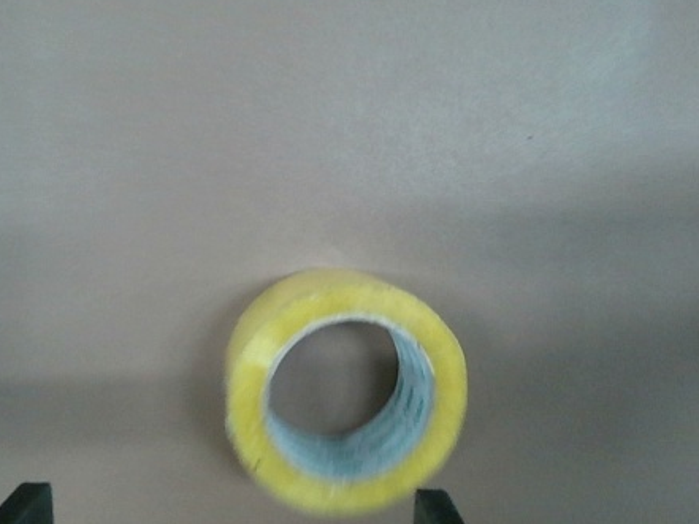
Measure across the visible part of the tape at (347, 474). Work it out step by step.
Actual size ≈ 10.8 cm
Opposite edges: (227, 392), (465, 392)
Size in pixels = 465 − 227 = 238 px
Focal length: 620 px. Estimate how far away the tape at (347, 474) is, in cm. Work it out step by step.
Distance from the camera = focal length × actual size / size in pixels = 620 × 10.8 / 238 = 28.1 cm
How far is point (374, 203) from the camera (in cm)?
31.2
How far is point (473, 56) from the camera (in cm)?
30.3
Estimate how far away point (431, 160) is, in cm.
31.1
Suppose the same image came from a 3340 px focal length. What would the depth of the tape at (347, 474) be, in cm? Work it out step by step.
Distance from the camera = focal length × actual size / size in pixels = 3340 × 10.8 / 238 = 151.6 cm
